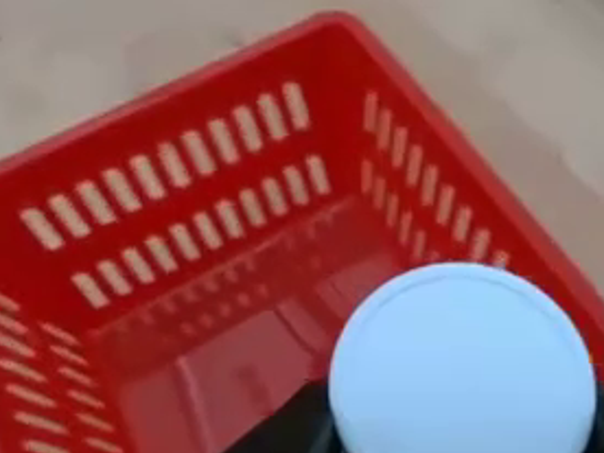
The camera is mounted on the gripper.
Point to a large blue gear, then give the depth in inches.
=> Not in frame.
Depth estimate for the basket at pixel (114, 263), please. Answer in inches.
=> ~7.6 inches.
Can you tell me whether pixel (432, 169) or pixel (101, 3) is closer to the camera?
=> Pixel (432, 169).
